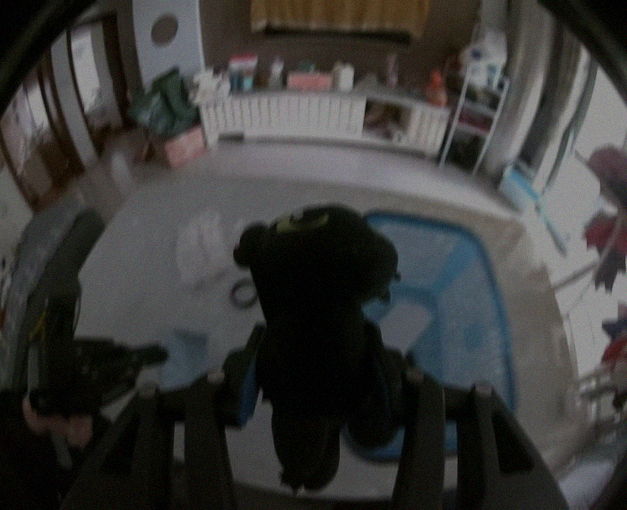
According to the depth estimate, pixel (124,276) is 14.6 in from the camera.
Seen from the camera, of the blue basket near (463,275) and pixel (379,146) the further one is pixel (379,146).
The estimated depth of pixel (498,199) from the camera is 50.9 in.
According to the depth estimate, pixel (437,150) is 56.3 in from the camera.
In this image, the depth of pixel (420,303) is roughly 13.8 in.
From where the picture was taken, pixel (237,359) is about 3.5 in away.
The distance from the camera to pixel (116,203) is 48.1 in.
